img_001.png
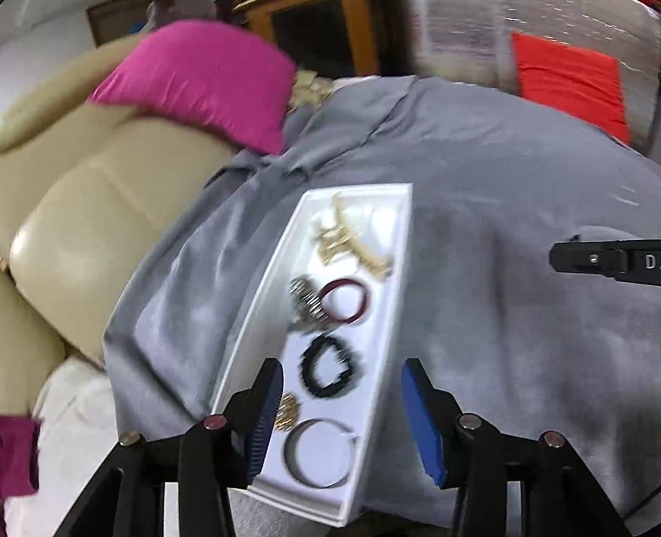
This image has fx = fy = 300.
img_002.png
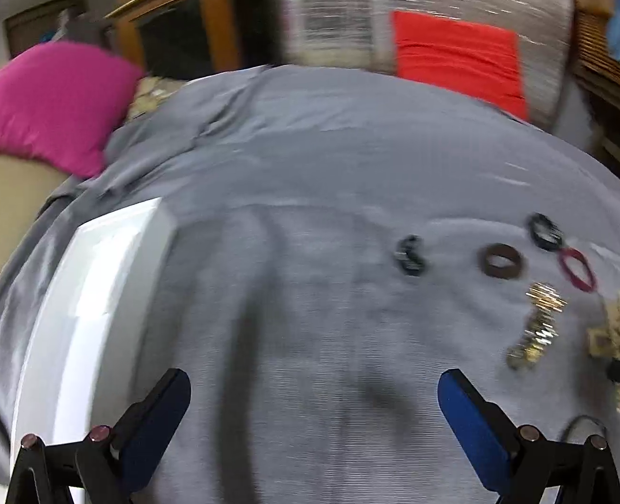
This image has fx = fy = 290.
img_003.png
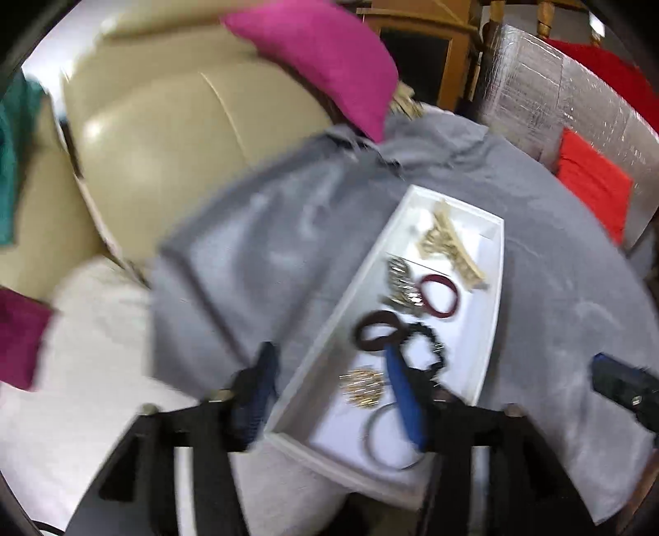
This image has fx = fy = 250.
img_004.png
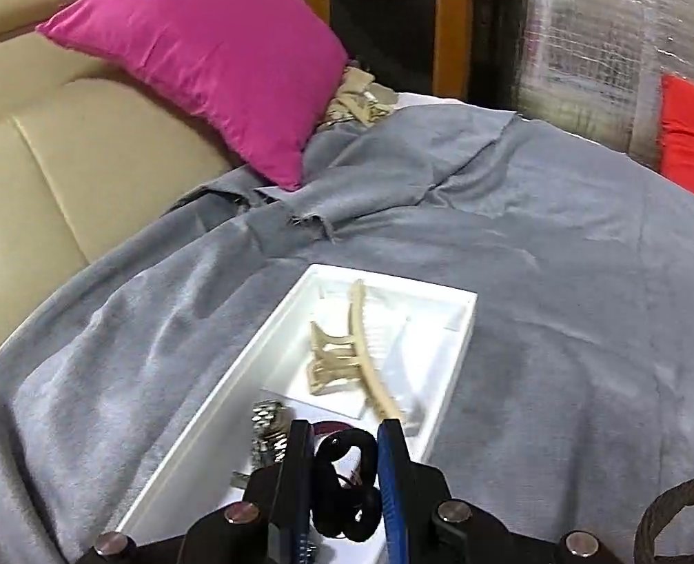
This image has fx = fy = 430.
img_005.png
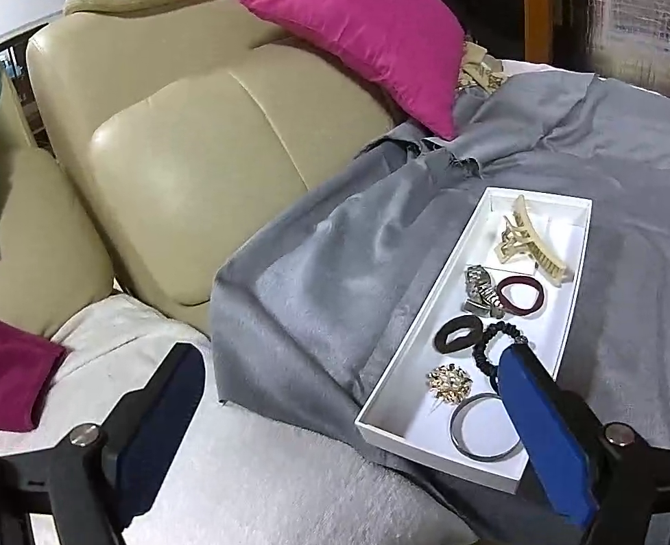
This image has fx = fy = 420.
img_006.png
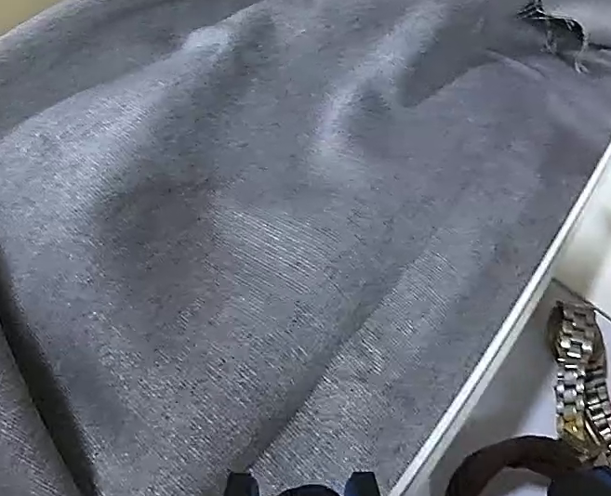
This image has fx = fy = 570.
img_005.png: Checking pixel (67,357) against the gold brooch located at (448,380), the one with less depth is the gold brooch located at (448,380).
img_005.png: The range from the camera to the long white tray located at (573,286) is 35.4 centimetres.
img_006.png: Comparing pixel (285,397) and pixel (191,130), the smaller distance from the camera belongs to pixel (285,397).
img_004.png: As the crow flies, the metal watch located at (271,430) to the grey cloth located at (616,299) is 36.9 centimetres.
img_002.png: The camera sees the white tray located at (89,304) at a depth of 23.7 centimetres.
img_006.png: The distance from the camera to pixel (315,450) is 17.8 centimetres.
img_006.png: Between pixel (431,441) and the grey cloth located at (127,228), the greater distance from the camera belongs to the grey cloth located at (127,228).
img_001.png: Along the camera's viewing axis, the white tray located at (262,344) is 28.3 centimetres out.
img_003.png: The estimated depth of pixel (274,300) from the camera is 25.4 centimetres.
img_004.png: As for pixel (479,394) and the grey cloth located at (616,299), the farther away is the grey cloth located at (616,299).
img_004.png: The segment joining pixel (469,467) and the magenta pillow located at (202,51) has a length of 47.6 centimetres.
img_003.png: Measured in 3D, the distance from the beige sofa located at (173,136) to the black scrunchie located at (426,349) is 41.9 centimetres.
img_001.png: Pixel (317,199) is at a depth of 37.4 centimetres.
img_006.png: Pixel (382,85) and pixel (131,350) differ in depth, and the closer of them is pixel (131,350).
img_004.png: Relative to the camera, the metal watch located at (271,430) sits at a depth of 26.0 centimetres.
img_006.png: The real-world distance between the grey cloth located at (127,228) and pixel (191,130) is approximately 5.3 centimetres.
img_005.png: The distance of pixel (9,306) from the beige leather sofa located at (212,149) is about 34.6 centimetres.
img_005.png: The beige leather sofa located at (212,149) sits 52.0 centimetres from the camera.
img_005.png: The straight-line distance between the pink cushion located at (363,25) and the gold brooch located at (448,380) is 50.4 centimetres.
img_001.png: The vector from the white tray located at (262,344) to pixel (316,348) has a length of 5.6 centimetres.
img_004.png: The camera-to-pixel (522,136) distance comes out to 60.2 centimetres.
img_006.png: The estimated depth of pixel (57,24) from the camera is 23.4 centimetres.
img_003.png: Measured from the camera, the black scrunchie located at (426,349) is 22.0 centimetres away.
